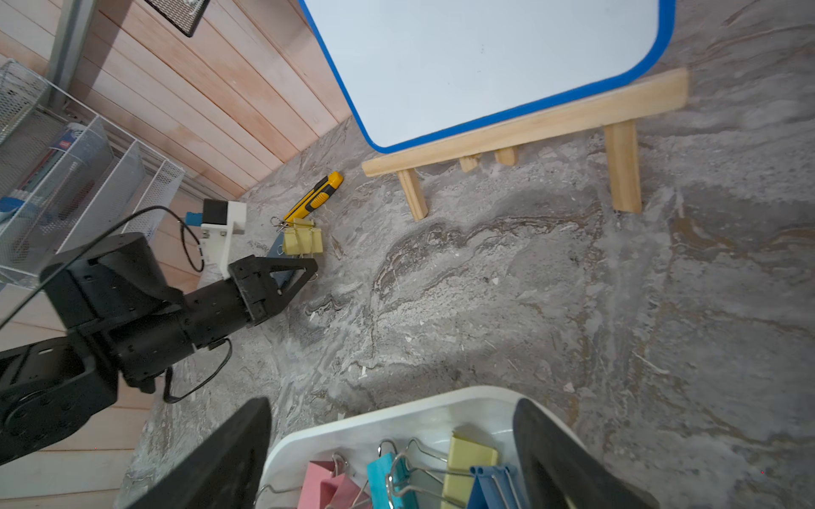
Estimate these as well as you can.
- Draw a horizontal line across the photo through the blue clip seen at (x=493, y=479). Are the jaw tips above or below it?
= above
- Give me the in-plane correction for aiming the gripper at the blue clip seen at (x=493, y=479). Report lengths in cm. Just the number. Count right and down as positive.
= [+5.7, +9.0]
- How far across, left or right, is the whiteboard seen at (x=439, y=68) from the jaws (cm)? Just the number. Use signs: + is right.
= +3.3
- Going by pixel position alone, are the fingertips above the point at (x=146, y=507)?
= yes
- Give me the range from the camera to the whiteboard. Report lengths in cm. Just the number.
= 20.4
